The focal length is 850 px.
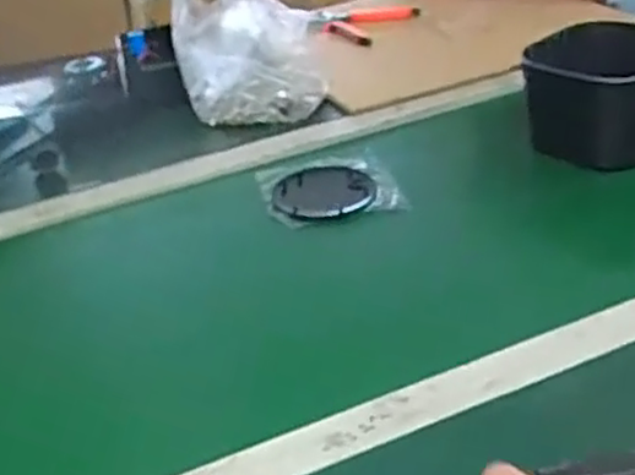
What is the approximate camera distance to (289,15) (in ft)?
3.468

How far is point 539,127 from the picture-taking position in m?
0.879

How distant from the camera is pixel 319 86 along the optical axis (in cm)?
103.7

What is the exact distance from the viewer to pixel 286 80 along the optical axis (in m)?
1.036

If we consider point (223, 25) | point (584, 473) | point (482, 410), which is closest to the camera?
point (584, 473)

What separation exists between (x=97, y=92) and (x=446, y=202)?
44.7 cm

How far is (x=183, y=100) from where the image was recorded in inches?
39.55

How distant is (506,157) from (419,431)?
1.365 ft

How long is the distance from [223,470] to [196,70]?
588 millimetres

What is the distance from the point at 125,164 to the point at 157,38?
0.186m

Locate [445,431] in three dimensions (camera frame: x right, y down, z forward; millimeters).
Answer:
(83, 126, 550)

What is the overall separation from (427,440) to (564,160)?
43.9 cm

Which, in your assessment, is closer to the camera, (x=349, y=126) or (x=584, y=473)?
(x=584, y=473)

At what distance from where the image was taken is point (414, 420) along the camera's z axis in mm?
561

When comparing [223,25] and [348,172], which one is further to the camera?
[223,25]

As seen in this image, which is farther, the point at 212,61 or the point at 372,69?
the point at 372,69

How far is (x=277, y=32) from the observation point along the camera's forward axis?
1029 mm

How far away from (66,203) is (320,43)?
44.7cm

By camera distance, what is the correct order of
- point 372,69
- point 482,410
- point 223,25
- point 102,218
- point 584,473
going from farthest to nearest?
point 372,69 → point 223,25 → point 102,218 → point 482,410 → point 584,473

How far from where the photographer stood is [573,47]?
856mm

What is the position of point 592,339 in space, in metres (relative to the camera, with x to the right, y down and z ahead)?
(0.196, 0.073, 0.614)

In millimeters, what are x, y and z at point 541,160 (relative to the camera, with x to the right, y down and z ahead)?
(229, -79, 888)

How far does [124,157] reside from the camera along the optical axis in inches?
39.58
